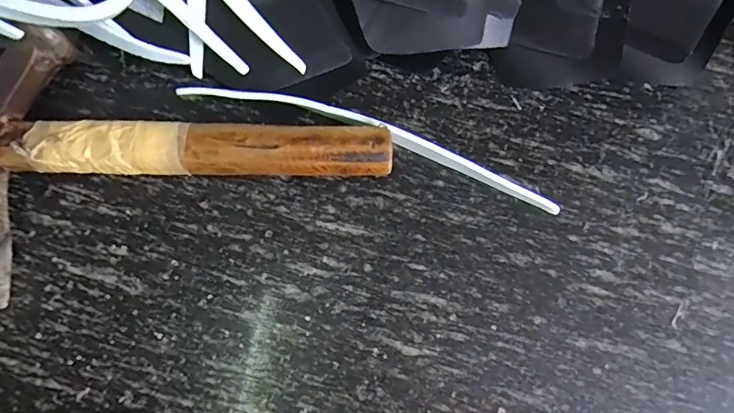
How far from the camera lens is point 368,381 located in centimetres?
20.2

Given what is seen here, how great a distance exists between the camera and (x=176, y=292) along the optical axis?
213 millimetres

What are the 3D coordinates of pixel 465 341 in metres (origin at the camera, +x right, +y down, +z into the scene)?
(0.048, 0.066, 0.208)

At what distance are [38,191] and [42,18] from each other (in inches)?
3.45

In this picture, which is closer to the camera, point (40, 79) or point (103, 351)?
point (103, 351)

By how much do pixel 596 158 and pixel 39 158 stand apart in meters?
0.285

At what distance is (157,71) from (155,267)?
4.42 inches

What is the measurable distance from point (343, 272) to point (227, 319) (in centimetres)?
6.1

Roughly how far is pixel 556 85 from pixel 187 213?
216mm

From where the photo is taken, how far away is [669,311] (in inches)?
8.38

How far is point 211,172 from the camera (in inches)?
8.42

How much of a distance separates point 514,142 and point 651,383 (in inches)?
5.35

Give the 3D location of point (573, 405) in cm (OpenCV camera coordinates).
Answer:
(9.7, 9.4, 20.1)

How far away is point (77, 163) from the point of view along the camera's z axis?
207 mm

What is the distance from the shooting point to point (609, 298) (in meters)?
0.214

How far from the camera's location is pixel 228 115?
0.241 meters

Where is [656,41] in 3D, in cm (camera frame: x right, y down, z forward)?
(15.9, -9.1, 23.5)

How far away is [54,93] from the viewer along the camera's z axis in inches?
9.42

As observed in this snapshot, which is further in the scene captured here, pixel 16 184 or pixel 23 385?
pixel 16 184

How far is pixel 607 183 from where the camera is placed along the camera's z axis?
23.0 cm
